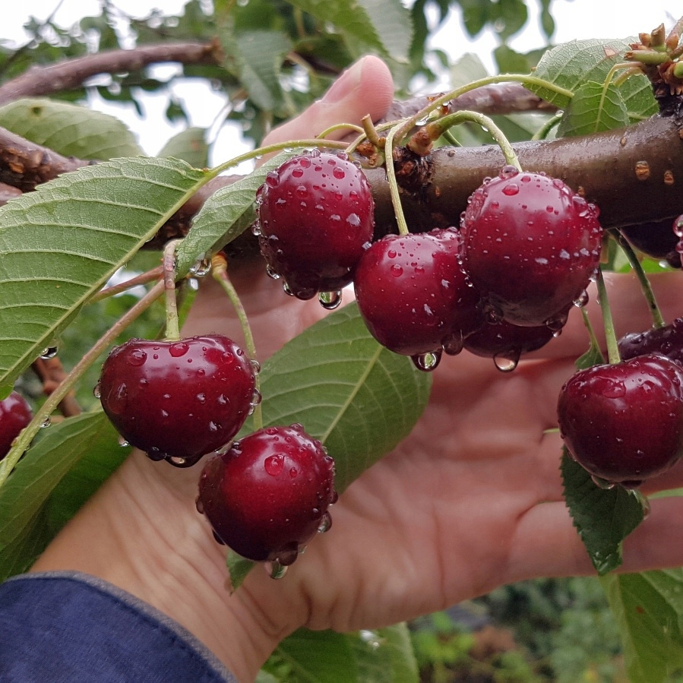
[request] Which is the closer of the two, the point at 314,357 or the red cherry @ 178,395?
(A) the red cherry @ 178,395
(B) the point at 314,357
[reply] A
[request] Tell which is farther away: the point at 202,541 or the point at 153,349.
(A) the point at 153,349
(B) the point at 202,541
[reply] B
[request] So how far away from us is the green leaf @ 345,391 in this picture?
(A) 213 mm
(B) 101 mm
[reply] A
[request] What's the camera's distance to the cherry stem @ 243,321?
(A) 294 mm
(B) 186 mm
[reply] B
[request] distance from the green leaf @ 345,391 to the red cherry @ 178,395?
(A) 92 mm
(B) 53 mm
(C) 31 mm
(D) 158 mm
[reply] B
